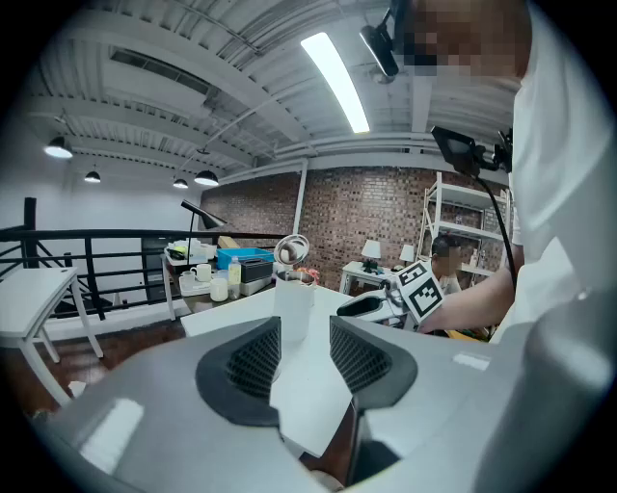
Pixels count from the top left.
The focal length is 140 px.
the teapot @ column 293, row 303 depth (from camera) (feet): 1.4
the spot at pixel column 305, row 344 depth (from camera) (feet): 1.5
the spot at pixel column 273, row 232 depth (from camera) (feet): 10.8
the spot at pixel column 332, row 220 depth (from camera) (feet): 8.4
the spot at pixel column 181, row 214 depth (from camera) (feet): 14.6
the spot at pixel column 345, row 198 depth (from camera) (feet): 7.9
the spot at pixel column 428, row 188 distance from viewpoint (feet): 5.8
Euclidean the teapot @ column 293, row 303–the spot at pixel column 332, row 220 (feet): 7.4
